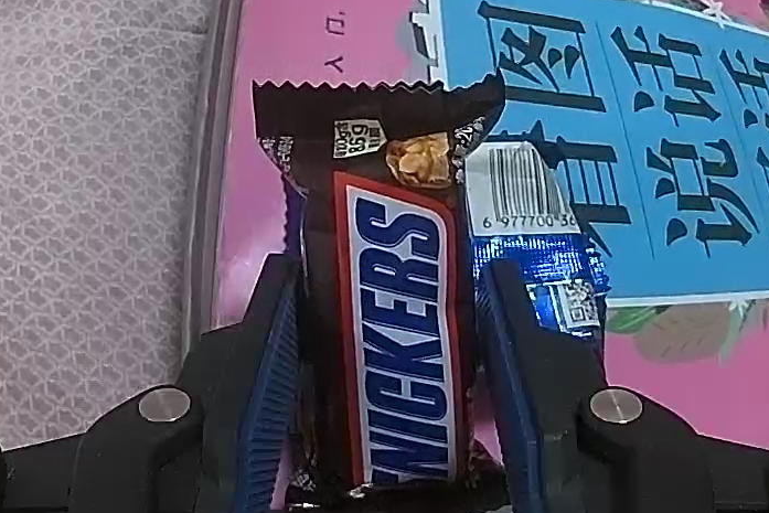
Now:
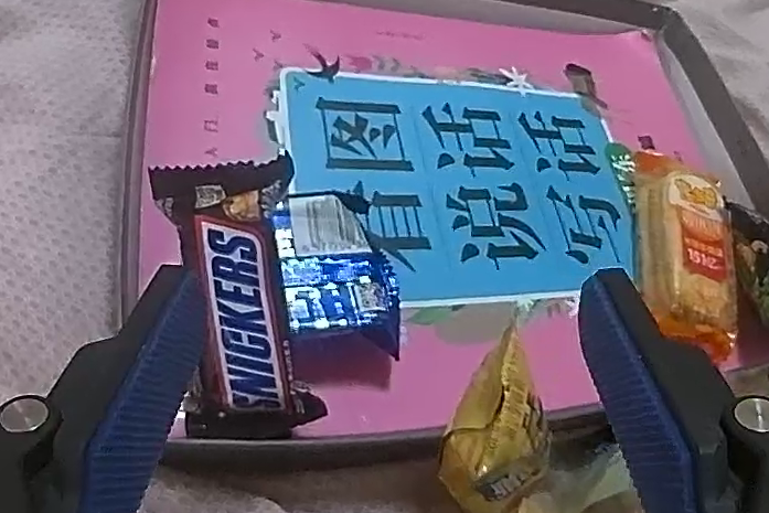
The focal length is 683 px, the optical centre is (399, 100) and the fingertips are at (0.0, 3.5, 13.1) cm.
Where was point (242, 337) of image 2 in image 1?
[401, 385]
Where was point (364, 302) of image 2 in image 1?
[573, 314]
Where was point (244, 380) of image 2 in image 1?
[396, 451]
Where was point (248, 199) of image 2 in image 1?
[432, 148]
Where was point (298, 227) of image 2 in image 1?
[476, 190]
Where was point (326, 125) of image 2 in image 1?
[492, 38]
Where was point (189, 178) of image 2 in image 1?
[312, 103]
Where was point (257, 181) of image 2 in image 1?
[446, 118]
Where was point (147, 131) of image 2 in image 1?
[244, 26]
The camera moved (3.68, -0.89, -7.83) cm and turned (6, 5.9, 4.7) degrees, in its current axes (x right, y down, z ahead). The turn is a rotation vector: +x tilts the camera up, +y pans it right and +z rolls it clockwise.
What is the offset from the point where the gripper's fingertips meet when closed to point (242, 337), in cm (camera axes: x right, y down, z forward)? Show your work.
Match in image 1: (401, 385)
Lens distortion: noticeable, but triangulation still works here
With the camera's turn undone = (401, 385) rotated by (-6, -5.9, -4.7) degrees = (356, 476)
Parallax in y = 476 − 337 = 139 px
Pixels from centre = 476 − 100 = 376 px
Depth = (focal length × move down − pixels from centre × move ahead) / parallax = (683 × (-0.89) − 376 × (-7.83)) / 139 = (-607.87 − (-2944.08)) / 139 = 2336.21 / 139 = 16.8 cm
Right of the camera ≈ -4.1 cm
Down from the camera ≈ 6.2 cm
From the fingertips = (right, down, depth) − fingertips = (-4.1, 6.2, 16.8) − (0.0, 3.5, 13.1) = (-4.1, 2.7, 3.7) cm
Between the fingers? no
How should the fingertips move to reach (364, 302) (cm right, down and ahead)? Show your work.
Match in image 1: (573, 314)
Lens distortion: noticeable, but triangulation still works here
With the camera's turn undone = (573, 314) rotated by (-6, -5.9, -4.7) degrees = (525, 377)
Parallax in x = 525 − 364 = 161 px
Pixels from centre = 525 − 399 = 126 px
Depth = (focal length × move right − pixels from centre × move ahead) / parallax = (683 × 3.68 − 126 × (-7.83)) / 161 = (2513.44 − (-986.58)) / 161 = 3500.02 / 161 = 21.7 cm
Right of the camera ≈ -1.1 cm
Down from the camera ≈ 6.6 cm
From the fingertips = (right, down, depth) − fingertips = (-1.1, 6.6, 21.7) − (0.0, 3.5, 13.1) = (-1.1, 3.1, 8.6) cm
Between the fingers? no
